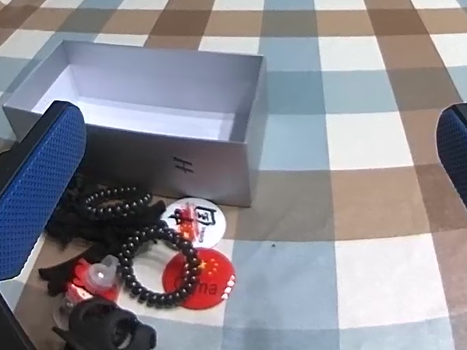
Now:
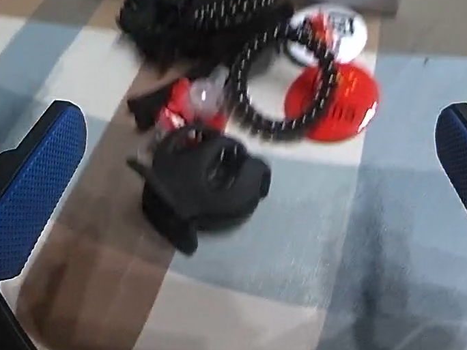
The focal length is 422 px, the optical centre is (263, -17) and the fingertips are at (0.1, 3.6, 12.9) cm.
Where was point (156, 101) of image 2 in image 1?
[62, 275]
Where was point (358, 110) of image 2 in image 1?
[218, 286]
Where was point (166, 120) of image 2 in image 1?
[73, 292]
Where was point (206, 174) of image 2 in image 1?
[110, 336]
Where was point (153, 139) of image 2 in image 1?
[65, 305]
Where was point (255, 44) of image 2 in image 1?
[137, 238]
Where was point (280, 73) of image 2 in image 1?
[157, 254]
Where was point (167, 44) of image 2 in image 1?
[67, 230]
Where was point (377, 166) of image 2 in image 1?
[237, 326]
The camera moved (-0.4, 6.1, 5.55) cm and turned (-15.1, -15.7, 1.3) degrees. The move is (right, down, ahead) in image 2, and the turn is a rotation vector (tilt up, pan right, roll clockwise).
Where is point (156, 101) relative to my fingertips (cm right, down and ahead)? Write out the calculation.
In image 1: (62, 275)
Lens distortion: too large to triangulate
Depth ≈ 19.1 cm
Right of the camera ≈ -5.1 cm
Down from the camera ≈ 5.6 cm
Offset = (right, down, depth) - fingertips = (-5.1, 5.6, 19.1) - (0.1, 3.6, 12.9) = (-5.2, 2.0, 6.2) cm
Between the fingers? no
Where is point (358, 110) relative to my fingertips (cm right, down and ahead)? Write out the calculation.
In image 1: (218, 286)
Lens distortion: too large to triangulate
Depth ≈ 17.5 cm
Right of the camera ≈ 4.1 cm
Down from the camera ≈ 5.5 cm
Offset = (right, down, depth) - fingertips = (4.1, 5.5, 17.5) - (0.1, 3.6, 12.9) = (4.0, 1.9, 4.6) cm
Between the fingers? no
